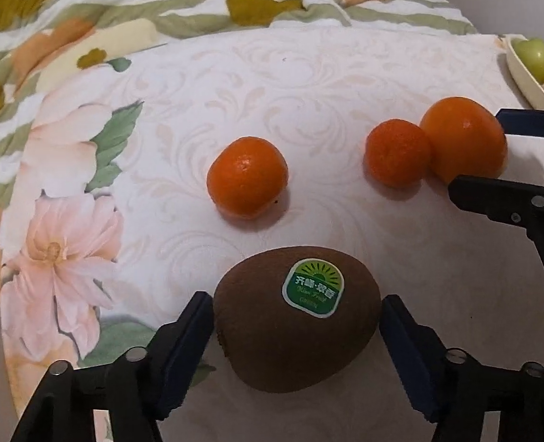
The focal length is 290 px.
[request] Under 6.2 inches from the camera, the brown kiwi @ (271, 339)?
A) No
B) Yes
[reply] B)
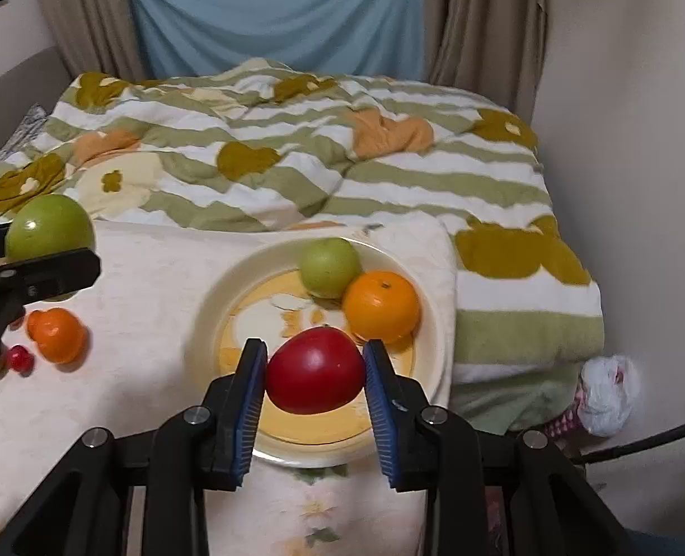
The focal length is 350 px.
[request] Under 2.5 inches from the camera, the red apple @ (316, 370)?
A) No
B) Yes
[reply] A)
